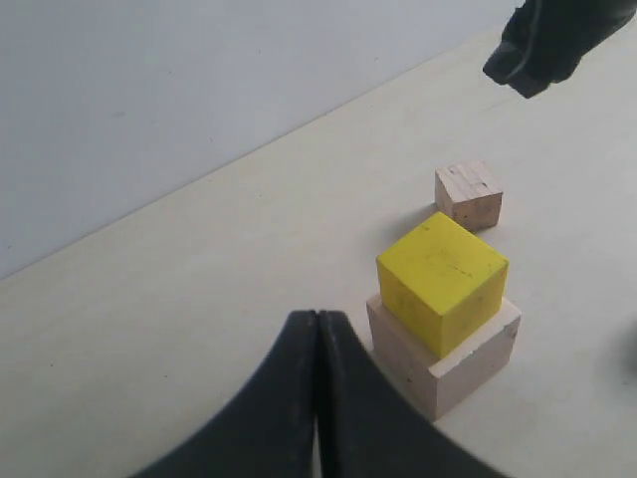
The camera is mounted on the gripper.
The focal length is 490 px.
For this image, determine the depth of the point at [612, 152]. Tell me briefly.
Somewhere near 21 inches.
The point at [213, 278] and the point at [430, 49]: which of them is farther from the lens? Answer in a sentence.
The point at [430, 49] is the more distant one.
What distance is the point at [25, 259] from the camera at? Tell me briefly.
Somewhere near 22 inches.
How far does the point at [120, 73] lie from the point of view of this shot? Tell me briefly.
About 19 inches from the camera.
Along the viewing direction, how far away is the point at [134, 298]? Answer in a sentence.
Its depth is about 20 inches.
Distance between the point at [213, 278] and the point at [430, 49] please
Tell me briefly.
approx 18 inches
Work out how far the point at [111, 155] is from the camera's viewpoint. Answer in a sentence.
The camera is 21 inches from the point at [111, 155].
